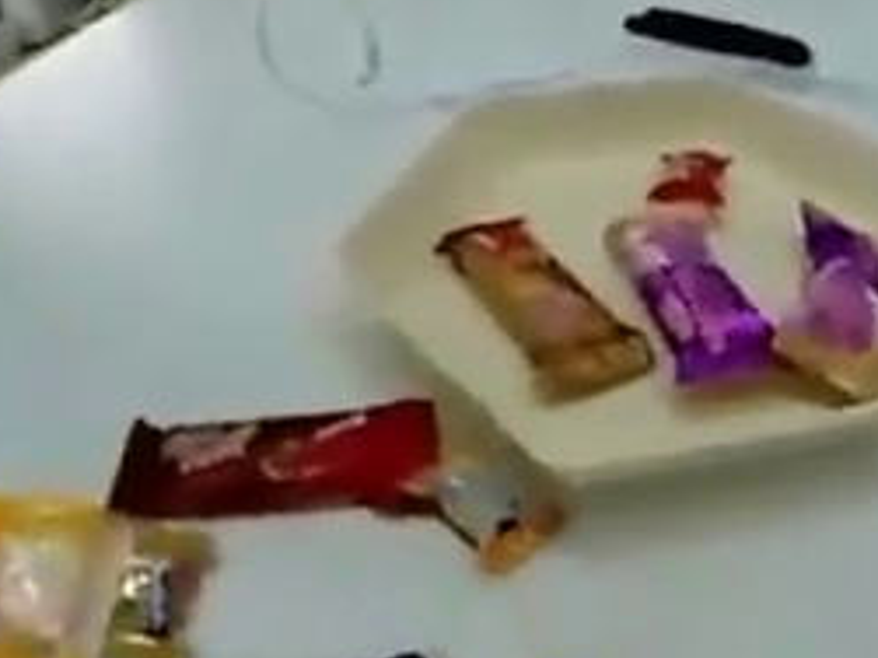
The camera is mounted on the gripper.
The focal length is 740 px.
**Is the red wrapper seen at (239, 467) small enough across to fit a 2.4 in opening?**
Yes

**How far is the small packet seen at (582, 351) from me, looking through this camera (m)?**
0.209 m

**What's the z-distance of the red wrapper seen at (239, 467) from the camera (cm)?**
20.6 cm

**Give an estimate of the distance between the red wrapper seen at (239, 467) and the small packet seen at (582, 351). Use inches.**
4.1 in

